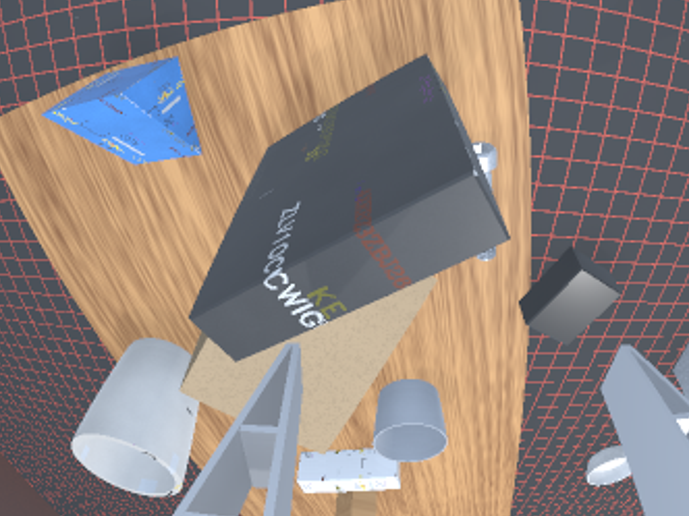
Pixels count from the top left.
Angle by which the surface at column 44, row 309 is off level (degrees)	0
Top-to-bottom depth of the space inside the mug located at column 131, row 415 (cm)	9.0
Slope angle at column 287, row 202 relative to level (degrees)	90
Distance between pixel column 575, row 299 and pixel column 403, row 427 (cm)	17.4
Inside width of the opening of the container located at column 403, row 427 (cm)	5.1
